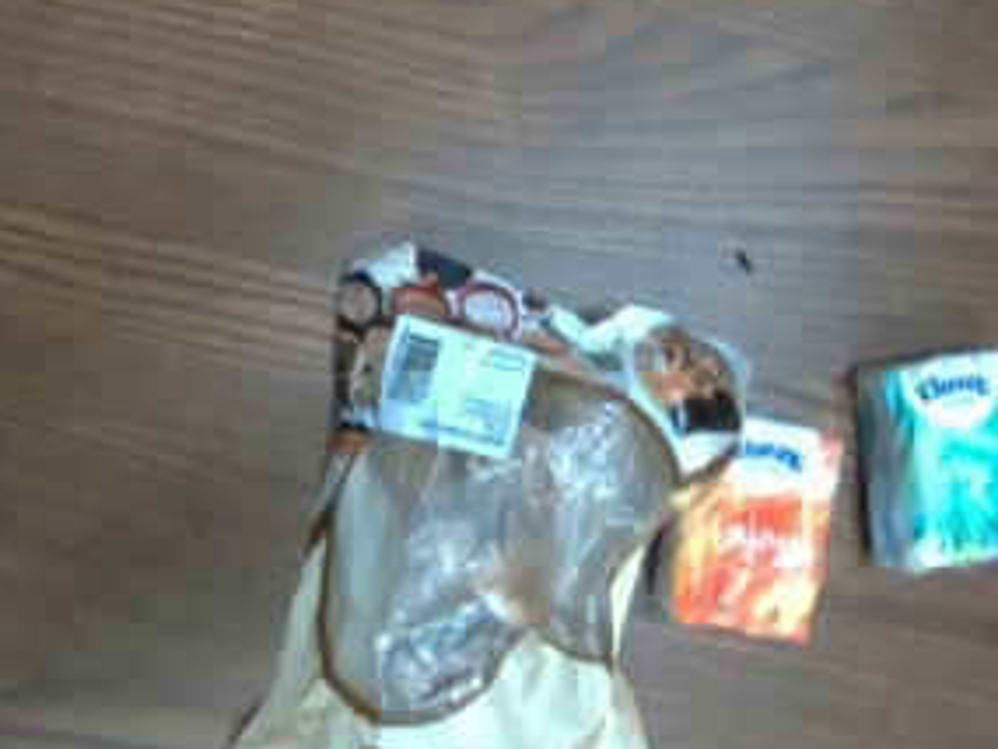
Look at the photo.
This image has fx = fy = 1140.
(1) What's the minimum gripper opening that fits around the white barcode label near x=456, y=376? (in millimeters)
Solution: 47 millimeters
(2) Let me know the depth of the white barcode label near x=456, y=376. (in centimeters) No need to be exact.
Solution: 38 centimeters
